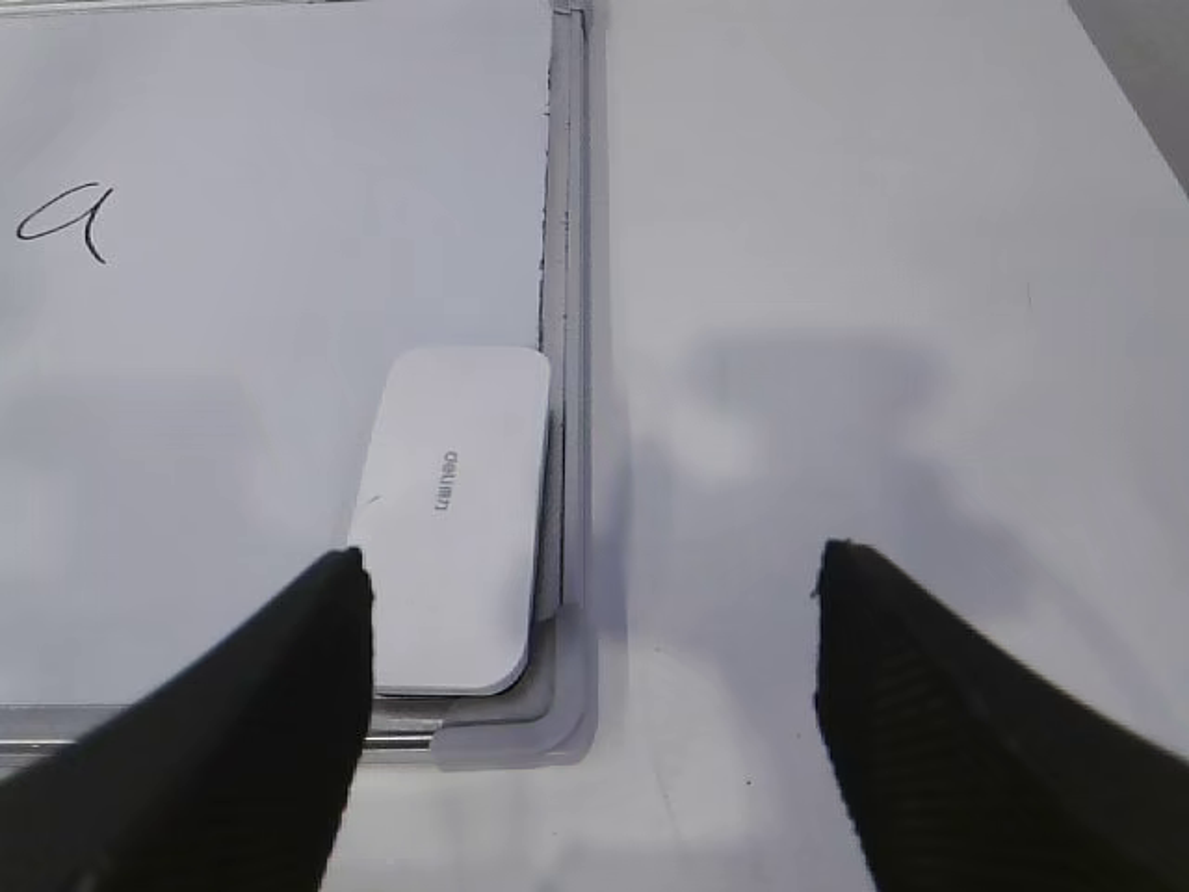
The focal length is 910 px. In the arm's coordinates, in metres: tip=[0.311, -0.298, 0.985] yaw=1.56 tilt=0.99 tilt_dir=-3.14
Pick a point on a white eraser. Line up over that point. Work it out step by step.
White eraser: pixel (456, 523)
Going straight down, the gripper lands at: (596, 829)
Error right in the image ≈ -0.045 m
Error up in the image ≈ 0.088 m
Image right, in the arm's axes = (cos(yaw), sin(yaw)) = (cos(1.56), sin(1.56)) = (0.011, 1.000)
Image up, in the arm's axes = (-sin(yaw), cos(yaw)) = (-1.000, 0.011)
Move = error right · image right + error up · image up = -0.045 · (0.011, 1.000) + 0.088 · (-1.000, 0.011) = (-0.088, -0.044) m
Goal = tip + move = (0.311, -0.298) + (-0.088, -0.044) = (0.223, -0.342) m
Distance to move = √((-0.088)² + (-0.044)²) = 0.098 m
Lined up before the move (within 0.02 m)? 0.098 ≥ 0.02, so no
